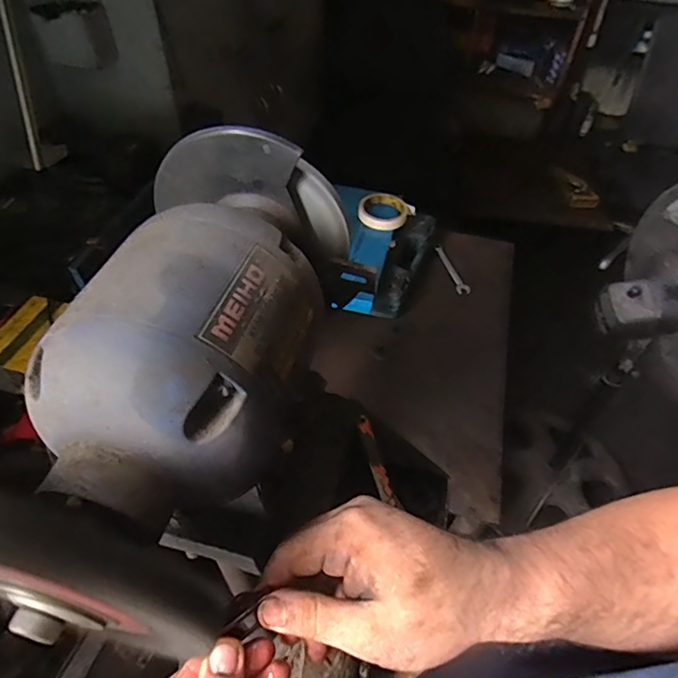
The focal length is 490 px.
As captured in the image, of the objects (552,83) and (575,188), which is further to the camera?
(552,83)

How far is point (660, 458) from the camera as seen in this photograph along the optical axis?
1.838 m

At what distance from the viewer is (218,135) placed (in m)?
0.328

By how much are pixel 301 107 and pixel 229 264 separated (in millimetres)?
2541

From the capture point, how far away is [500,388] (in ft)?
2.566

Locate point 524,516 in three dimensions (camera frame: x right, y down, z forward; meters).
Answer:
(0.567, 0.543, 1.500)

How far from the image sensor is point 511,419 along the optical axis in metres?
1.670

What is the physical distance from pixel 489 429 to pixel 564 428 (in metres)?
1.035

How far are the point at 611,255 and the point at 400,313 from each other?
5.730 ft

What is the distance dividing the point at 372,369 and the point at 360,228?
0.293 metres

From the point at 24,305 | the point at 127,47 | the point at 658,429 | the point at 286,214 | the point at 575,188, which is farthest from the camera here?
the point at 575,188

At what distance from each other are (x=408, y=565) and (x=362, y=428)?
0.201 m

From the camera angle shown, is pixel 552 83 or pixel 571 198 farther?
pixel 552 83

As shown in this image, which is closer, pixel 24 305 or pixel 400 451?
pixel 400 451

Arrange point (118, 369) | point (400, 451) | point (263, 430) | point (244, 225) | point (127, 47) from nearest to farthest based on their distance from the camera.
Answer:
1. point (118, 369)
2. point (263, 430)
3. point (244, 225)
4. point (400, 451)
5. point (127, 47)

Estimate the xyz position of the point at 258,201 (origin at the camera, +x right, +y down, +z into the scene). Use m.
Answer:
(-0.059, -0.101, 0.359)

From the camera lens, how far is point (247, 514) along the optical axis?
345 millimetres

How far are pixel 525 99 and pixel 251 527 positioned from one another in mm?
2685

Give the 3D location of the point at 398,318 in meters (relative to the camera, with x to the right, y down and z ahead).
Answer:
(0.110, -0.039, 0.903)

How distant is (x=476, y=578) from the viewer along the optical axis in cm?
25.2

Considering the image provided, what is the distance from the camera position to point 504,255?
1.007 meters

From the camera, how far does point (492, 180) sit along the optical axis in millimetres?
2240

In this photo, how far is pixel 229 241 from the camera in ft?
0.915
